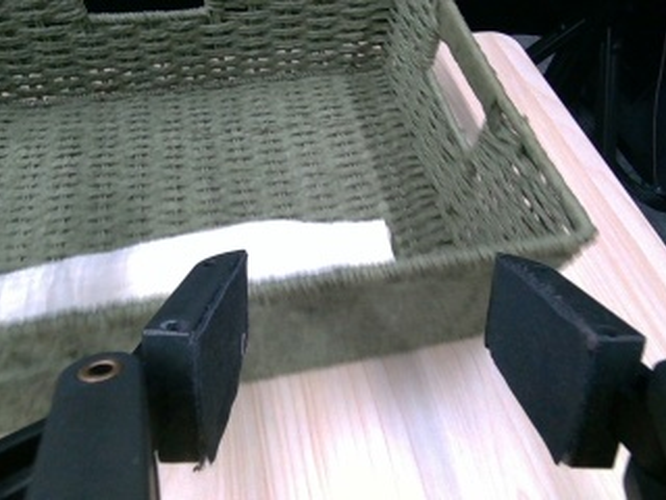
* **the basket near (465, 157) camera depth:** 0.275 meters.
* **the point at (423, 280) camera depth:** 0.179 meters.
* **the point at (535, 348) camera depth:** 0.086 meters.
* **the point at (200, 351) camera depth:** 0.069 meters.
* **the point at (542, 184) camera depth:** 0.208 meters.
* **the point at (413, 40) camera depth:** 0.324 meters.
